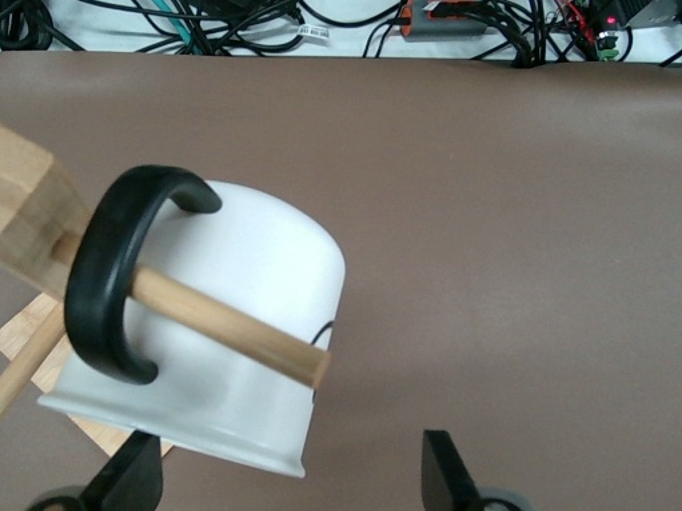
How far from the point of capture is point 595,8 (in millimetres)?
625

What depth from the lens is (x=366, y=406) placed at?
46.2cm

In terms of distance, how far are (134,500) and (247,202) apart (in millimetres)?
92

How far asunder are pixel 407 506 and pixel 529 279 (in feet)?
0.83

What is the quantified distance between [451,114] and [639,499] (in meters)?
0.43

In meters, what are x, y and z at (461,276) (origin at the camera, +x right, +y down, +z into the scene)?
(0.118, 0.021, 0.516)

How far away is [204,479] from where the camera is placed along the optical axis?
0.41 meters

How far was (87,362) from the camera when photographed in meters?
0.13

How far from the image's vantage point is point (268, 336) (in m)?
0.13

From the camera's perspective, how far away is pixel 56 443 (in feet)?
1.29

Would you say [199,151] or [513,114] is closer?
[199,151]

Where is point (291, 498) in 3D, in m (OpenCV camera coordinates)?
(-0.042, 0.204, 0.427)

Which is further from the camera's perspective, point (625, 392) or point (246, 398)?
point (625, 392)

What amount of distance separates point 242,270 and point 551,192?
1.592ft

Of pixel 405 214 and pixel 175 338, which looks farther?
pixel 405 214

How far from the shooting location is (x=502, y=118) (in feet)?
1.89

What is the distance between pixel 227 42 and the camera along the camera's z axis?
521 mm

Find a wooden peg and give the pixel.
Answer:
(226, 322)
